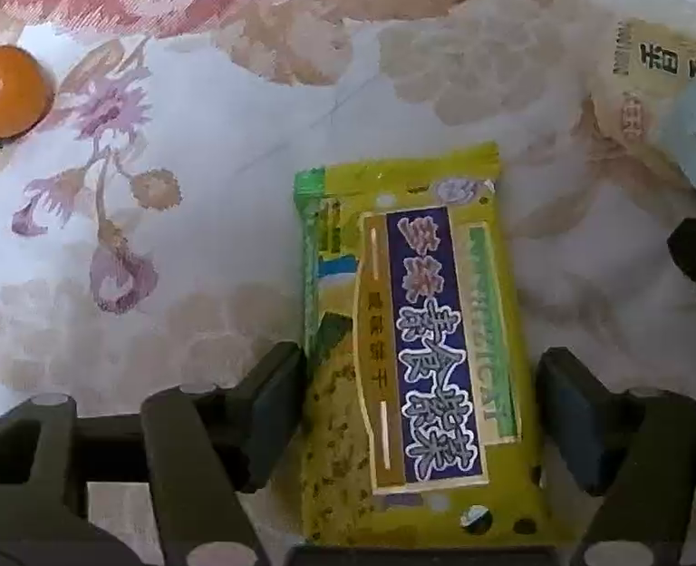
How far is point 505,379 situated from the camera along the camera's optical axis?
0.437ft

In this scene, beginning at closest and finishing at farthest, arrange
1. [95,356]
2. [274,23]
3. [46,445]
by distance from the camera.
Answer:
[46,445], [95,356], [274,23]

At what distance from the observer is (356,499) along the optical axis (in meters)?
0.12

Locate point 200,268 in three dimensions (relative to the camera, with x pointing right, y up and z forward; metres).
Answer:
(-0.040, 0.003, 0.180)

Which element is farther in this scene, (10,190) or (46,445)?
(10,190)

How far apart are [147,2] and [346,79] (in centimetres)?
8.6

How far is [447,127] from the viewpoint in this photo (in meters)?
0.19

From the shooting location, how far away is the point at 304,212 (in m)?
0.17

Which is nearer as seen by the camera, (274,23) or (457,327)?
(457,327)

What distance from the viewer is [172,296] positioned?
17.7cm

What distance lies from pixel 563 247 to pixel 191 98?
12.2 cm

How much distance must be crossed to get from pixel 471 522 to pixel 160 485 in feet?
0.21

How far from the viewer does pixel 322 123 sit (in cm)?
19.8

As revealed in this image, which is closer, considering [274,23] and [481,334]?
[481,334]

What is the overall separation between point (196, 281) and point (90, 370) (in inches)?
1.48

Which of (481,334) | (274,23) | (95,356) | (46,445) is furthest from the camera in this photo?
(274,23)

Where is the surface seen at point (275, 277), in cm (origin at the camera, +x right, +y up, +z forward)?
(-1.9, 0.1, 17.7)

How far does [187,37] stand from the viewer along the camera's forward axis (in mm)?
217

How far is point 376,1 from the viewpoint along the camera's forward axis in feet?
0.71

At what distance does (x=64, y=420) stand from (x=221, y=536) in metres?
0.04

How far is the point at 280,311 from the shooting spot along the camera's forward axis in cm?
17.2

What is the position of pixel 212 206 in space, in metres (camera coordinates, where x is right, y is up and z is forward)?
(-0.039, 0.021, 0.189)

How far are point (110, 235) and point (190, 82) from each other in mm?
58
